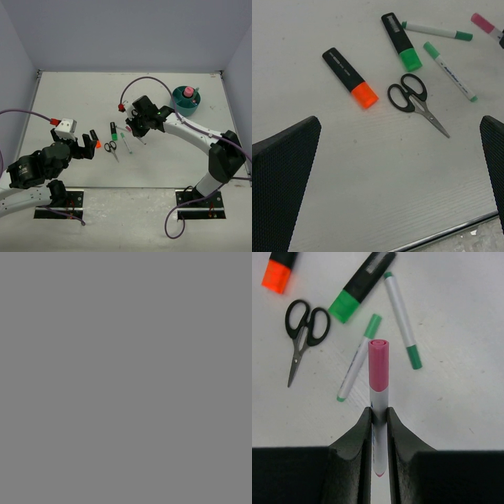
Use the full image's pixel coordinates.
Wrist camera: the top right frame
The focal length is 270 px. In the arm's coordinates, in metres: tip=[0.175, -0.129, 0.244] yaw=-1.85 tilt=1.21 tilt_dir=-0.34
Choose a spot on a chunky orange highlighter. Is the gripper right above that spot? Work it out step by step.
Chunky orange highlighter: at (350, 78)
Going straight down, the gripper lands at: (374, 170)
Error right in the picture ~ -0.041 m
Error up in the picture ~ 0.125 m
Picture right, in the arm's axes = (cos(yaw), sin(yaw)) = (cos(-1.85), sin(-1.85)) = (-0.276, -0.961)
Picture up, in the arm's axes = (-sin(yaw), cos(yaw)) = (0.961, -0.276)
Move = error right * picture right + error up * picture up = -0.041 * (-0.276, -0.961) + 0.125 * (0.961, -0.276) = (0.131, 0.005) m
New position = tip + move = (0.175, -0.129) + (0.131, 0.005) = (0.306, -0.124) m
Distance to move = sqrt(0.131**2 + 0.005**2) = 0.131 m
Lined up (within 0.02 m)? 0.131 >= 0.02, so no
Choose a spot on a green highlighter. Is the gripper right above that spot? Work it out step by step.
Green highlighter: at (401, 50)
Going straight down, the gripper lands at: (374, 170)
Error right in the picture ~ 0.032 m
Error up in the picture ~ 0.178 m
Picture right, in the arm's axes = (cos(yaw), sin(yaw)) = (cos(-1.85), sin(-1.85)) = (-0.276, -0.961)
Picture up, in the arm's axes = (-sin(yaw), cos(yaw)) = (0.961, -0.276)
Move = error right * picture right + error up * picture up = 0.032 * (-0.276, -0.961) + 0.178 * (0.961, -0.276) = (0.162, -0.080) m
New position = tip + move = (0.175, -0.129) + (0.162, -0.080) = (0.337, -0.209) m
Distance to move = sqrt(0.162**2 + (-0.080)**2) = 0.181 m
Lined up (within 0.02 m)? 0.181 >= 0.02, so no
